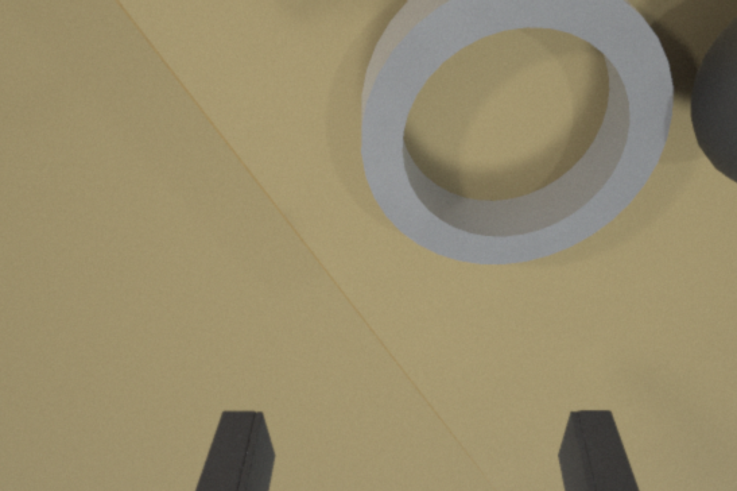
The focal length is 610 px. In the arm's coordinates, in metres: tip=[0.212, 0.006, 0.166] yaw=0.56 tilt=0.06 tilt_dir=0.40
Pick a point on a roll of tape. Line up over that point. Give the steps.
Roll of tape: at (550, 205)
Where the gripper would land: (396, 151)
Error right in the picture ≈ 0.059 m
Error up in the picture ≈ -0.031 m
Picture right, in the arm's axes = (cos(yaw), sin(yaw)) = (cos(0.56), sin(0.56)) = (0.847, 0.531)
Picture up, in the arm's axes = (-sin(yaw), cos(yaw)) = (-0.531, 0.847)
Move = error right * picture right + error up * picture up = 0.059 * (0.847, 0.531) + (-0.031) * (-0.531, 0.847) = (0.066, 0.005) m
Goal = tip + move = (0.212, 0.006) + (0.066, 0.005) = (0.278, 0.011) m
Distance to move = sqrt(0.066^2 + 0.005^2) = 0.066 m
Already lined up (within 0.02 m)? 0.066 >= 0.02, so no
